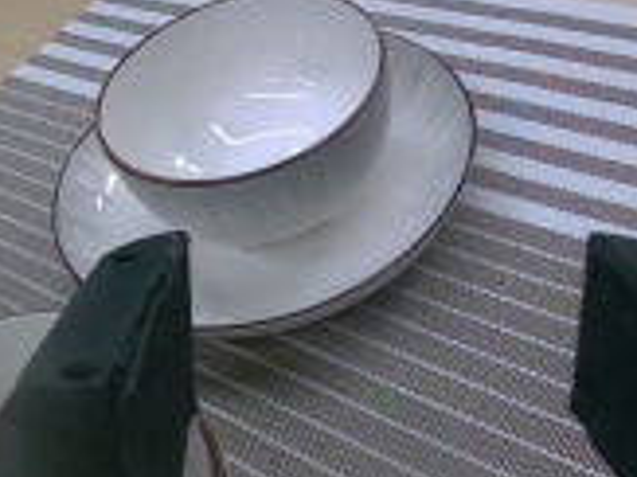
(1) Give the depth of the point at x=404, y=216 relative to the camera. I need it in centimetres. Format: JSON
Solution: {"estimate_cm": 34.5}
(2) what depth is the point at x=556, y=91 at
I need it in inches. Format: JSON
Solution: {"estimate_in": 15.2}
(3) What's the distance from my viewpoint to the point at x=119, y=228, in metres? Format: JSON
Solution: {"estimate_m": 0.368}
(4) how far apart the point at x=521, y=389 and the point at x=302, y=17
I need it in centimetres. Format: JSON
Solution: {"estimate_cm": 17.5}
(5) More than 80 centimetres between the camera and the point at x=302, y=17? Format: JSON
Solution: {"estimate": false}
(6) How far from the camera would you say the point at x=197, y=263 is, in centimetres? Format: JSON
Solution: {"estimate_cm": 35.5}
